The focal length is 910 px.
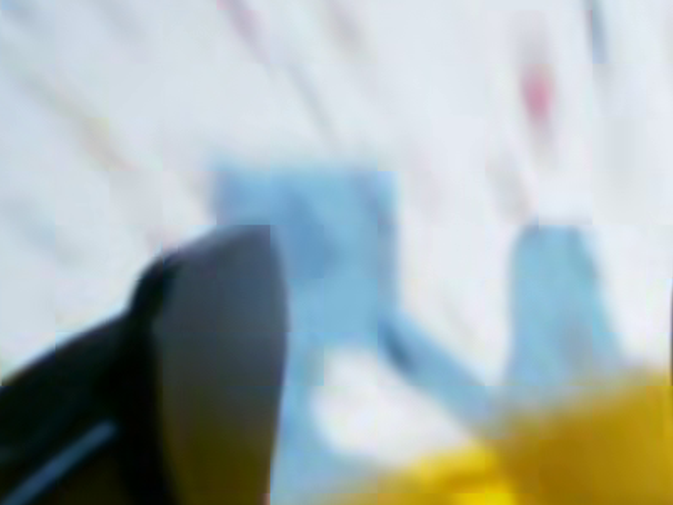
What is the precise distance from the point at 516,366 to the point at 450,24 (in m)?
0.07

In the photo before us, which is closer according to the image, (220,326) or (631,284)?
(220,326)

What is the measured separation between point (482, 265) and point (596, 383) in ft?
0.11

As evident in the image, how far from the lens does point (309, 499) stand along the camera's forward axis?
7.65 inches

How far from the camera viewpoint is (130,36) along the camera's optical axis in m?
0.22

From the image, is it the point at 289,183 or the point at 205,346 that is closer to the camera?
the point at 205,346

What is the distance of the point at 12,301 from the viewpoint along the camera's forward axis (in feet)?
0.72

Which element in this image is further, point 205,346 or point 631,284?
point 631,284

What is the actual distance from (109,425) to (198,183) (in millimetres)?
130

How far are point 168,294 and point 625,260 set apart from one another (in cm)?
12.0

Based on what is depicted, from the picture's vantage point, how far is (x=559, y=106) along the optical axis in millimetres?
192

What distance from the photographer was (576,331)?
18.4cm

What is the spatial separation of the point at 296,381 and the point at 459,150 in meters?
0.06

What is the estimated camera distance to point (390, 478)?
0.623 feet

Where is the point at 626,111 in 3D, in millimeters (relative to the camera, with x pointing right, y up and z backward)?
(61, 30, -188)

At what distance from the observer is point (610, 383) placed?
0.18 metres

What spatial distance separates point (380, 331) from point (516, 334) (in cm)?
2.9

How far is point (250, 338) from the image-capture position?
4.29 inches

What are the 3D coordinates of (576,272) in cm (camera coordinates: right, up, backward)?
(5.0, -0.4, -18.6)

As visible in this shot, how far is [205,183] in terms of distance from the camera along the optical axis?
21.1 cm

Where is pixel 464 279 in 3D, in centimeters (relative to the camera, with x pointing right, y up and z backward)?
(2.8, -0.6, -19.3)
